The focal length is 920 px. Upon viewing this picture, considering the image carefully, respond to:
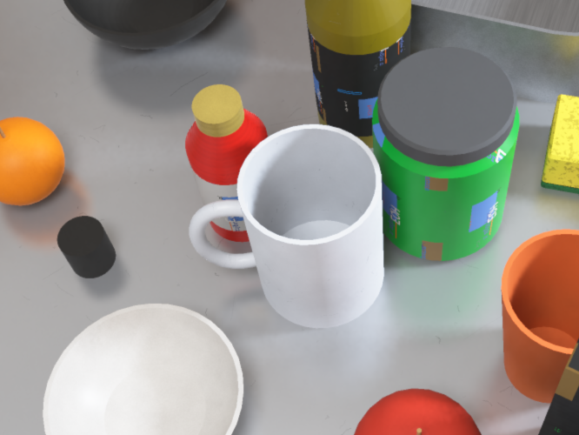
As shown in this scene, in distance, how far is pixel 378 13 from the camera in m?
0.565

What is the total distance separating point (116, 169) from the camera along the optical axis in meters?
0.682

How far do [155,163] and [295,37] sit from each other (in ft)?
0.511

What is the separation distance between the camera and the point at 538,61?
25.26 inches

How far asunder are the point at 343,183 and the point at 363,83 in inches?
2.78

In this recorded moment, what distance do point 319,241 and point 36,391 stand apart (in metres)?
0.223

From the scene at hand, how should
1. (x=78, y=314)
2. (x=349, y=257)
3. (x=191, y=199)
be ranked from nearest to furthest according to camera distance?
(x=349, y=257) → (x=78, y=314) → (x=191, y=199)

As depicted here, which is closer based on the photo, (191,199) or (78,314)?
(78,314)

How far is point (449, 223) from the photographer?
56.7 centimetres

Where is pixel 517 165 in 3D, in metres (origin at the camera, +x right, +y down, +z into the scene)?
(0.162, -0.037, 0.648)

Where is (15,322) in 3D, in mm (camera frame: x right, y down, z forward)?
(-185, 71, 622)

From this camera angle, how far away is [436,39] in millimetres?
662

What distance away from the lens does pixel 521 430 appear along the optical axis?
0.548 meters

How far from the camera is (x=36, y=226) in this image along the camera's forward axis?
66.2 cm

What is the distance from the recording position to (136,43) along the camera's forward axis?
69.7 cm

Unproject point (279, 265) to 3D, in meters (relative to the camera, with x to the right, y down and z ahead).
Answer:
(-0.006, 0.028, 0.536)

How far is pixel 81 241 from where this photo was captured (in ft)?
2.015

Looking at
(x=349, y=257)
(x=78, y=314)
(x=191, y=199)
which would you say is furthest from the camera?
(x=191, y=199)

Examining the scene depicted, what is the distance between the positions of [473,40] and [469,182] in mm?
160

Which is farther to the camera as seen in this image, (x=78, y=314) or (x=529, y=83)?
(x=529, y=83)

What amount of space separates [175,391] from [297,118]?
0.228 meters

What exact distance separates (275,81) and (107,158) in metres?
0.141
